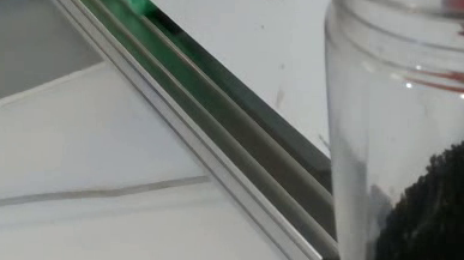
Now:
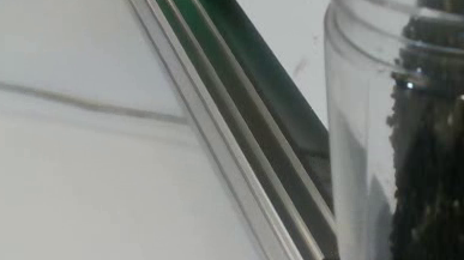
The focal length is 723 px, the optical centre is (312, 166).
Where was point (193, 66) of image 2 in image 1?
[195, 124]
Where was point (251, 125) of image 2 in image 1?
[264, 166]
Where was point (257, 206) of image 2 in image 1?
[289, 246]
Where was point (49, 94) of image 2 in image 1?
[70, 190]
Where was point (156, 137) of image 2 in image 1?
[181, 203]
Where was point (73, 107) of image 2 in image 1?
[96, 197]
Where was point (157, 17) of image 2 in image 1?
[152, 86]
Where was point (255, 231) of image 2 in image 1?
out of view
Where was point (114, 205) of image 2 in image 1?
out of view
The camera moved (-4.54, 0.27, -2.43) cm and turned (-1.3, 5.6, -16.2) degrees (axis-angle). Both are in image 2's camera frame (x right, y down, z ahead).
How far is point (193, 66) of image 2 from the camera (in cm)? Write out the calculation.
Match in image 1: (195, 124)
Lens distortion: small
Without the rotation = (195, 124) rotated by (1.3, -5.6, 16.2) degrees = (141, 65)
Parallax in x = 141 - 193 = -52 px
Pixels from centre = 141 - 312 = -171 px
Depth = (focal length × move right - pixels from centre × move ahead) / parallax = (723 × (-4.54) - (-171) × (-2.43)) / (-52) = (-3282.42 - 415.53) / (-52) = -3697.95 / (-52) = 71.1 cm
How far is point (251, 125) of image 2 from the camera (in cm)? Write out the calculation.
Match in image 1: (264, 166)
Lens distortion: small
Without the rotation = (264, 166) rotated by (1.3, -5.6, 16.2) degrees = (197, 126)
Parallax in x = 197 - 251 = -54 px
Pixels from centre = 197 - 312 = -115 px
Depth = (focal length × move right - pixels from centre × move ahead) / parallax = (723 × (-4.54) - (-115) × (-2.43)) / (-54) = (-3282.42 - 279.45) / (-54) = -3561.87 / (-54) = 66.0 cm
